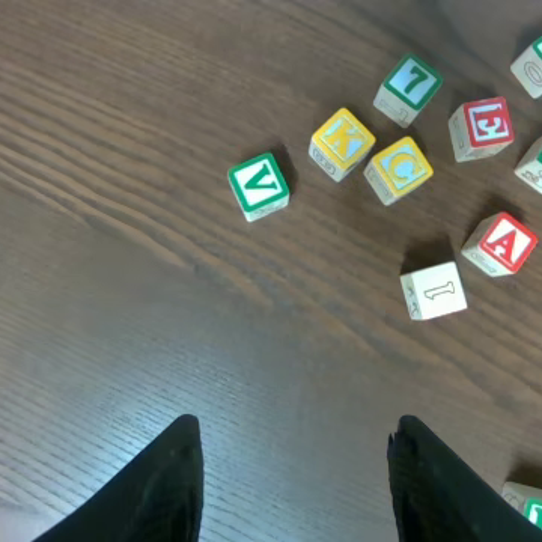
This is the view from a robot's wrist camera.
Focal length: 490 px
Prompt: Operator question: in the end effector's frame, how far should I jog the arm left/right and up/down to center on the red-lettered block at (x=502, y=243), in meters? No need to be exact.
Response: 0.13 m to the right, 0.05 m down

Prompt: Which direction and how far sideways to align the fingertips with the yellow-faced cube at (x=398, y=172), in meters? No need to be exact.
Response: 0.07 m to the right

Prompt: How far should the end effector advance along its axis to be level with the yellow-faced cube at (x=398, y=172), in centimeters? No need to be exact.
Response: 23 cm

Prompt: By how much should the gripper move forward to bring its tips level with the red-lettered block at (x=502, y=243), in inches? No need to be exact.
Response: 8 in

